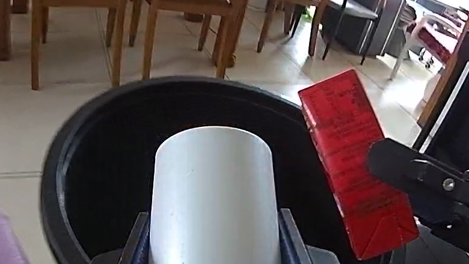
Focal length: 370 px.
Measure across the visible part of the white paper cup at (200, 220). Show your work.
Actual span ≈ 3.4 cm
Edge pixels: (150, 220), (277, 220)
Span in pixels = 277 - 150 = 127 px
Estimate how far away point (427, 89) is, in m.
2.702
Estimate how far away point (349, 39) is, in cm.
298.5
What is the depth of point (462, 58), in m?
1.409
